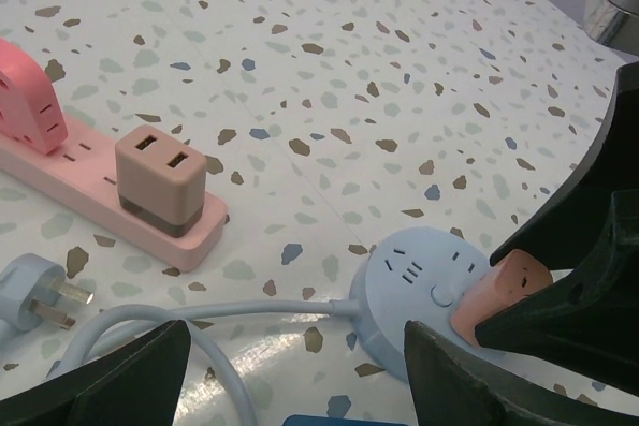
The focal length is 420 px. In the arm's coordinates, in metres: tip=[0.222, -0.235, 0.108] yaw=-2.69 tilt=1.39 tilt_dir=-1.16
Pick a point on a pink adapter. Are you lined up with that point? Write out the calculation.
Pink adapter: at (22, 133)
Going straight down, the gripper lands at: (264, 395)
Offset right in the image ~ -0.145 m
Offset up in the image ~ 0.122 m
Image right, in the arm's axes = (cos(yaw), sin(yaw)) = (cos(-2.69), sin(-2.69)) = (-0.900, -0.436)
Image up, in the arm's axes = (-sin(yaw), cos(yaw)) = (0.436, -0.900)
Move = offset right * image right + offset up * image up = -0.145 * (-0.900, -0.436) + 0.122 * (0.436, -0.900) = (0.184, -0.047) m
New position = tip + move = (0.222, -0.235) + (0.184, -0.047) = (0.406, -0.282) m
Length of the move = sqrt(0.184**2 + (-0.047)**2) = 0.190 m
Lined up (within 0.02 m)? 0.190 >= 0.02, so no
